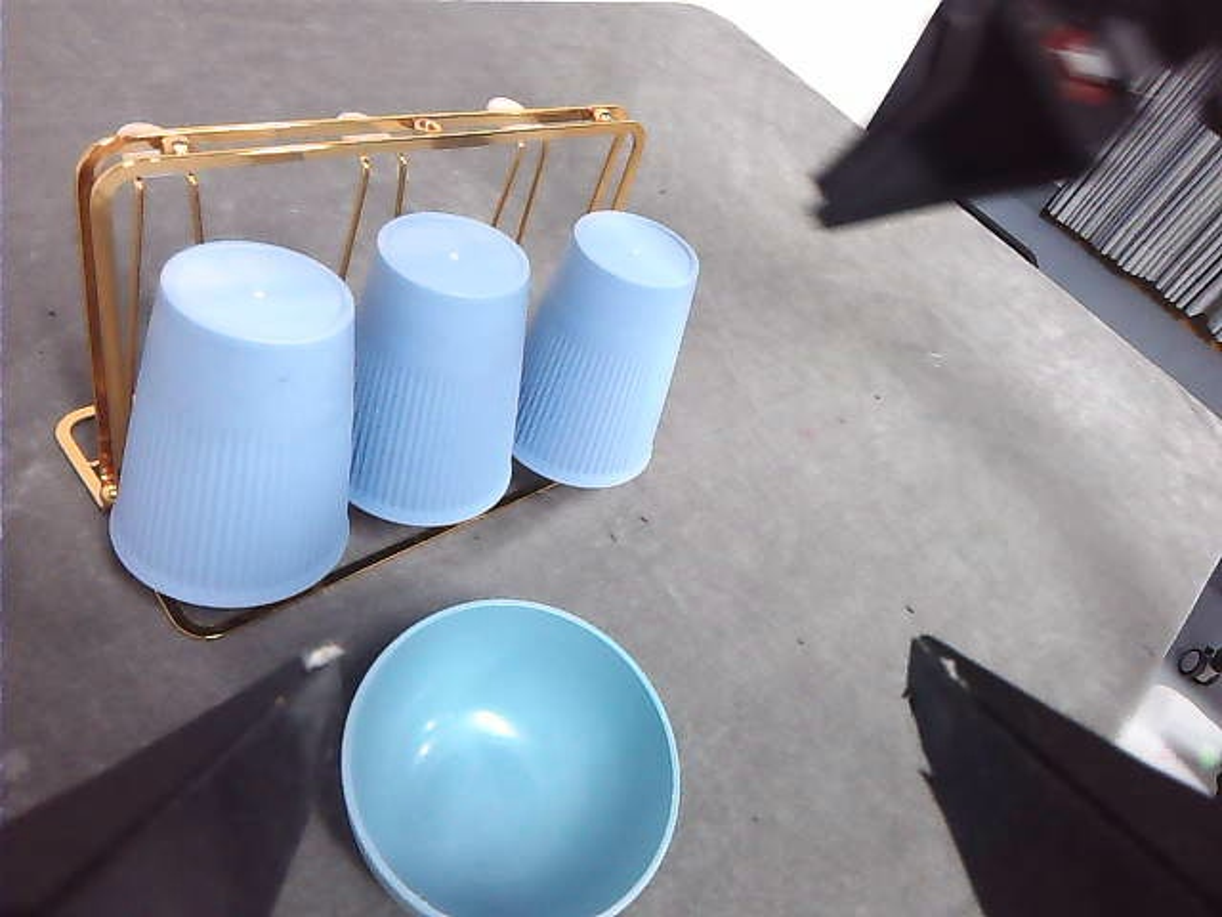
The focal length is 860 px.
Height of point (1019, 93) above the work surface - 278 millimeters
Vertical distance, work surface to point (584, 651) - 51 millimeters
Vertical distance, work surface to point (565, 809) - 18 millimeters
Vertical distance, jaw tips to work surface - 242 millimeters
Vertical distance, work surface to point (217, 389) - 129 millimeters
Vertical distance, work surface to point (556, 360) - 100 millimeters
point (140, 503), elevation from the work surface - 71 millimeters
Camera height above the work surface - 345 millimeters
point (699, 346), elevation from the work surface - 0 millimeters
